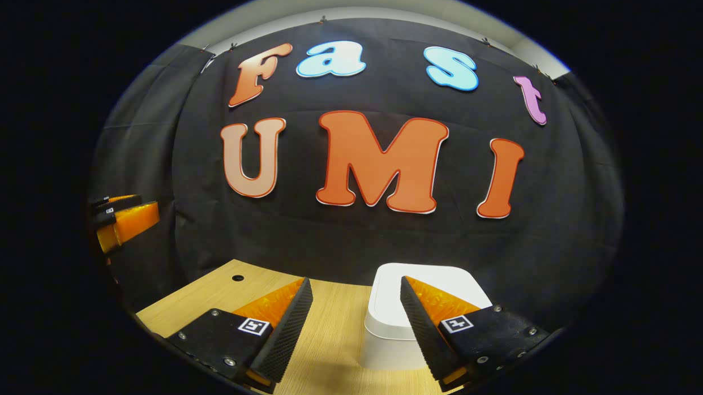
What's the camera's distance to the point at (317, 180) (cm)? 51.1 cm
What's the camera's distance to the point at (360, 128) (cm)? 44.5 cm
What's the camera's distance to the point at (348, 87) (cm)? 42.3 cm
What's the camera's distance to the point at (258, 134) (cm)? 49.2 cm
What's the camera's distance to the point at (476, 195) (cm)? 46.1 cm
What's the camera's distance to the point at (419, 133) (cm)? 43.1 cm
